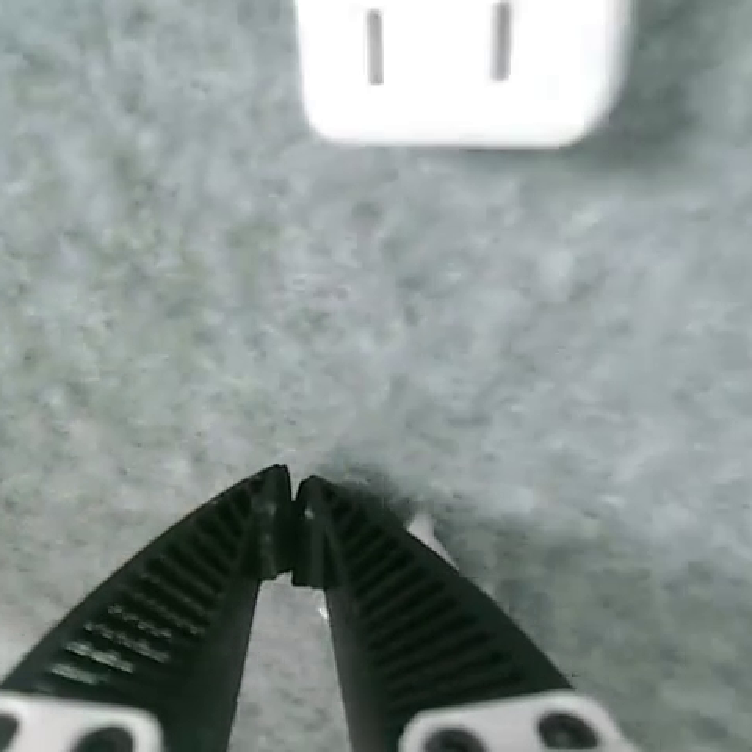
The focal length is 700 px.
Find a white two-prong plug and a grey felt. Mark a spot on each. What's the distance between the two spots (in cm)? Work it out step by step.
White two-prong plug: pixel (506, 74), depth ≈ 6.4 cm
Grey felt: pixel (119, 290), depth ≈ 12.3 cm
Difference in the image plane ≈ 5.5 cm
Depth difference = 12.3 − 6.4 = 5.9 cm
Total distance = √(difference in the image plane² + depth difference²) = √(5.5² + 5.9²) = 8.1 cm
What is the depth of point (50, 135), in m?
0.11
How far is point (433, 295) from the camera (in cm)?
9.8
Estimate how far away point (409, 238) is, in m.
0.10
